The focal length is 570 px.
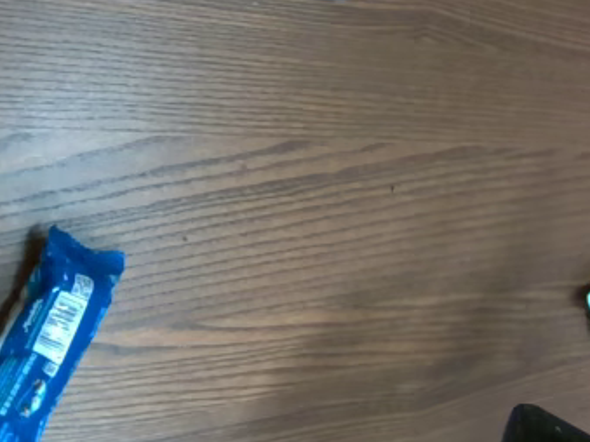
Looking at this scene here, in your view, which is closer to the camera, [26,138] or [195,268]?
[26,138]

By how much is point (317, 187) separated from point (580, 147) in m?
0.292

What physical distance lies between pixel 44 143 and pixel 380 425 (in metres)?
0.325

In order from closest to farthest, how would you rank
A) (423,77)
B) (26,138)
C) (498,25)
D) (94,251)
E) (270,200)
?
1. (26,138)
2. (94,251)
3. (270,200)
4. (423,77)
5. (498,25)

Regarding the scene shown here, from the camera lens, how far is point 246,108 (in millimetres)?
377

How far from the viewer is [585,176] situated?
0.574m

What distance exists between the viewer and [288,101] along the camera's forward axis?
1.294ft

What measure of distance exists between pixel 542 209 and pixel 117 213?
385mm

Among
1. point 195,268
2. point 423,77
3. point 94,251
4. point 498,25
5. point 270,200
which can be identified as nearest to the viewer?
point 94,251

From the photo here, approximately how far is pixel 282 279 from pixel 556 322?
0.976 ft

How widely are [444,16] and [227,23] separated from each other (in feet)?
0.627

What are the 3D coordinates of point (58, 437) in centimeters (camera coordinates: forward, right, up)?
(31.5, -14.1, -13.0)

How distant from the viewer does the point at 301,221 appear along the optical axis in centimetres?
40.5

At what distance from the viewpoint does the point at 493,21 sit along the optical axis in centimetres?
50.0

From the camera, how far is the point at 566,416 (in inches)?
22.69

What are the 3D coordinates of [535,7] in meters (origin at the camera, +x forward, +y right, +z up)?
(0.527, 0.200, 0.181)

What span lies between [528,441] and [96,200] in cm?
28.3

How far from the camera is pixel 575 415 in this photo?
58.3 cm

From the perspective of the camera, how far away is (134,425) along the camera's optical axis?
34.2 centimetres

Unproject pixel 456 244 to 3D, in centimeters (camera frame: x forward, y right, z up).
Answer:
(48.8, 12.7, -1.9)

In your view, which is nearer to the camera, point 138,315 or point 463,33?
point 138,315

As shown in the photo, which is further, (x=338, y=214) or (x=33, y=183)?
(x=338, y=214)

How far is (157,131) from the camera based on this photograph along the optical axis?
34.3 centimetres
